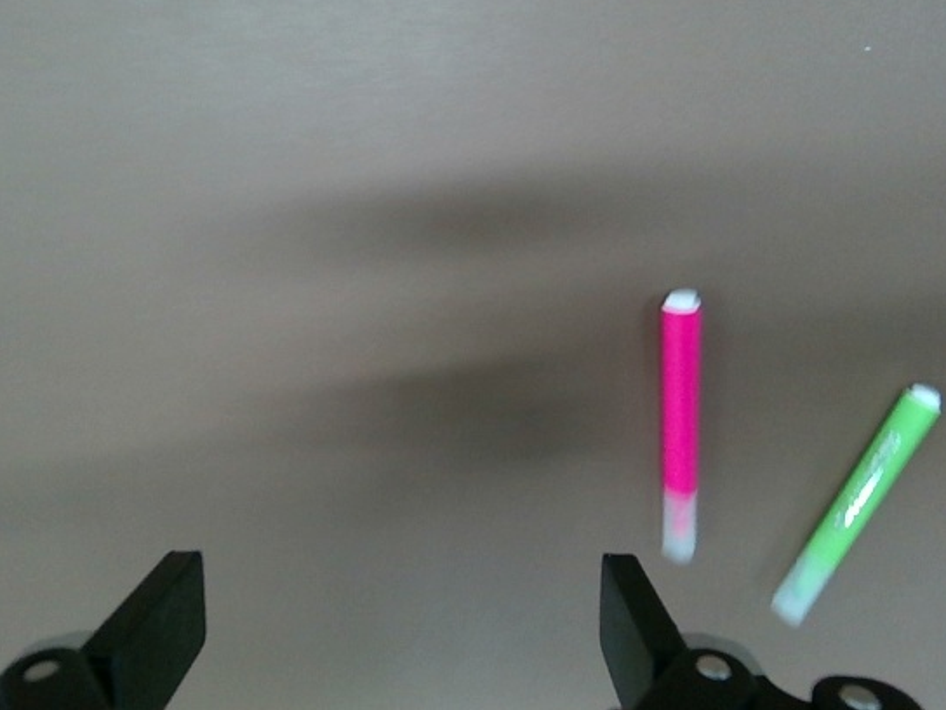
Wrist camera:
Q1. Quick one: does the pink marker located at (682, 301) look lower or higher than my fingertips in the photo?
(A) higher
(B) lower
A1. (A) higher

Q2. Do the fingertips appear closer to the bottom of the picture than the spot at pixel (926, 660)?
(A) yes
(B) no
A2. (B) no

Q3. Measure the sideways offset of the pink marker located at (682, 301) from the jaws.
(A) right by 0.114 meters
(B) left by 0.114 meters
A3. (A) right by 0.114 meters

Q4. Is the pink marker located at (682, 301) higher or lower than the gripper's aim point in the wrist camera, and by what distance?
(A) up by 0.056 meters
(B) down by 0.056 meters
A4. (A) up by 0.056 meters

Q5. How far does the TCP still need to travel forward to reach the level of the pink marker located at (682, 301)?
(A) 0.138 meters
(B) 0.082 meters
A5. (A) 0.138 meters

